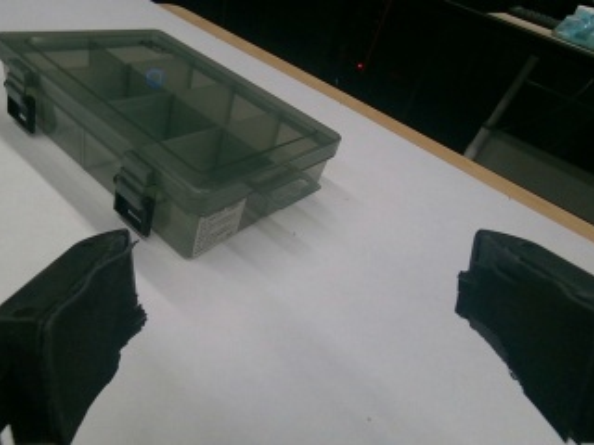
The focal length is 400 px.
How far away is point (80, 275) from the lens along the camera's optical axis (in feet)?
0.221

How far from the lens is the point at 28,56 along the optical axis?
0.773ft

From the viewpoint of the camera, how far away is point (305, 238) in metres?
0.257

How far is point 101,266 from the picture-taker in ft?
0.233

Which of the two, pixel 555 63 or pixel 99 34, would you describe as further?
pixel 555 63

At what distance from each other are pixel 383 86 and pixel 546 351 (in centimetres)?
197.4

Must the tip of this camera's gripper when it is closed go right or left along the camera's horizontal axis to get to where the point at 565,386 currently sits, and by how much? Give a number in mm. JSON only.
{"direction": "right", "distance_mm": 46}

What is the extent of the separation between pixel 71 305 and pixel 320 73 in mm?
1602

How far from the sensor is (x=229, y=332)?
0.185 meters

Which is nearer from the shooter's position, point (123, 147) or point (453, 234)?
point (123, 147)

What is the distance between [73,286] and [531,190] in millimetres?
1804

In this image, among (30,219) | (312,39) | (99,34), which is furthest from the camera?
(312,39)

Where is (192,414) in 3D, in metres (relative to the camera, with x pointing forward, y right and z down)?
(0.151, -0.040, 0.074)

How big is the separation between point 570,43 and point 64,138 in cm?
123.6

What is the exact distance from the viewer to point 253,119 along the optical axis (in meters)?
0.269

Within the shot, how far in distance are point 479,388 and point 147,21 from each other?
529 millimetres

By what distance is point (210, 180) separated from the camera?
0.191m

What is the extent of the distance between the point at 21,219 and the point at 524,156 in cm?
170.5

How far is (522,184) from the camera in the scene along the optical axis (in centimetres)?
161.5

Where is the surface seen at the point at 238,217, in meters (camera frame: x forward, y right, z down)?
(0.227, -0.033, -0.003)

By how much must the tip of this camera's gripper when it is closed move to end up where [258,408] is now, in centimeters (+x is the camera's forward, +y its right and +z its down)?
(4.9, -1.6, 6.9)

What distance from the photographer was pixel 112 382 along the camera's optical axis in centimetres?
15.0

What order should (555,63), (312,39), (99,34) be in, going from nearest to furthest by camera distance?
(99,34)
(555,63)
(312,39)

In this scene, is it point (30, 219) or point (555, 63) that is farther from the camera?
point (555, 63)

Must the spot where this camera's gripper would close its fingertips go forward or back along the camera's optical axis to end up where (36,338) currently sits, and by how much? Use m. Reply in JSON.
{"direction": "back", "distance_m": 0.058}

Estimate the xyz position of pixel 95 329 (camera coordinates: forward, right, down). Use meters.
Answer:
(0.069, -0.036, 0.019)

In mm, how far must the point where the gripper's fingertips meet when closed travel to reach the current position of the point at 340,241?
156
